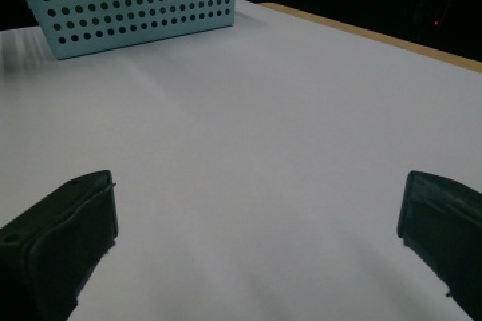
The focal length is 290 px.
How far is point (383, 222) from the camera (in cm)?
17.9
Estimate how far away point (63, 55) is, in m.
0.367
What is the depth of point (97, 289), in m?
0.148
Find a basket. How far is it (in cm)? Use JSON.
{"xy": [135, 23], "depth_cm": 39.1}
